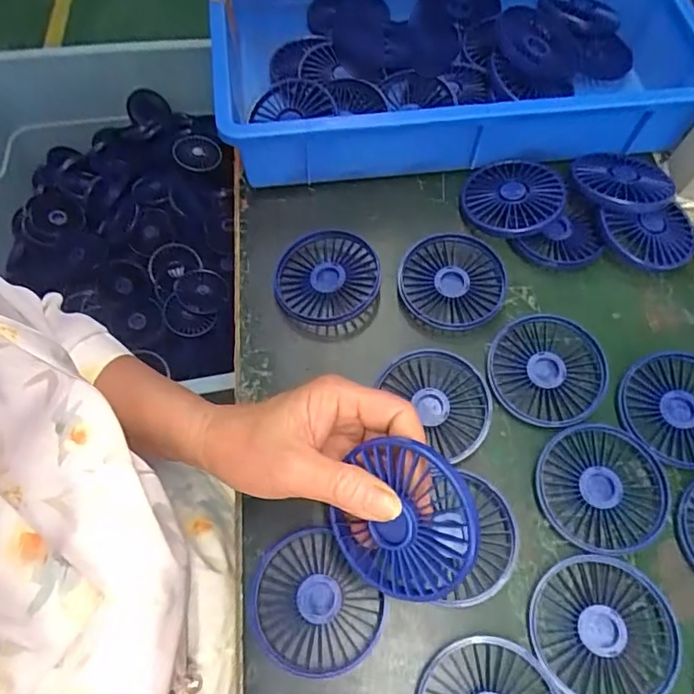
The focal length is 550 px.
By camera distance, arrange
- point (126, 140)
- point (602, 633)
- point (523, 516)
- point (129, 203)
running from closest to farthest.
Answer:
point (602, 633) < point (523, 516) < point (129, 203) < point (126, 140)

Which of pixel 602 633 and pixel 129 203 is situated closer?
pixel 602 633

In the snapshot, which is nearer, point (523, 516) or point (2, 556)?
point (2, 556)

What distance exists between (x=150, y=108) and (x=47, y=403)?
0.997 metres

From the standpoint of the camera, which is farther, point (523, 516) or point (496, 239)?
point (496, 239)

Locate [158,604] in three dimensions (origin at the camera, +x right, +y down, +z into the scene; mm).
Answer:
(-89, 122, 259)

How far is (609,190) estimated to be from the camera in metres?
0.472

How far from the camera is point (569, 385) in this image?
421 mm

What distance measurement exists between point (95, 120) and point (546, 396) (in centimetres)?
108.1

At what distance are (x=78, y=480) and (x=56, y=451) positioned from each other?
1.7 cm

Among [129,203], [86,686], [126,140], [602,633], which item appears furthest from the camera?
[126,140]

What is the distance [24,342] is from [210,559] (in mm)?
205

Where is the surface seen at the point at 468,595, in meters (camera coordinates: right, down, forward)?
(0.078, 0.161, 0.355)

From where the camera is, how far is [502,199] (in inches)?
18.88

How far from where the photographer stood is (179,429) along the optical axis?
325 mm

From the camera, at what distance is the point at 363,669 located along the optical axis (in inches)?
13.87

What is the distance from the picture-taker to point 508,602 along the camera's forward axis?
36.5 cm

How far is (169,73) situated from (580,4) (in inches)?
31.04

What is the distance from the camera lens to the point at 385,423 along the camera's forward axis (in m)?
0.310

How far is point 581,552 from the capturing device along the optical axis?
1.220 ft

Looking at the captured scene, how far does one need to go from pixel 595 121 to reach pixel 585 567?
1.188ft

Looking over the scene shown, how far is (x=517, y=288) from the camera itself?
465 mm

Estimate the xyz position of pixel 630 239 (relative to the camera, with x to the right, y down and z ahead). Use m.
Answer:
(0.239, -0.091, 0.465)
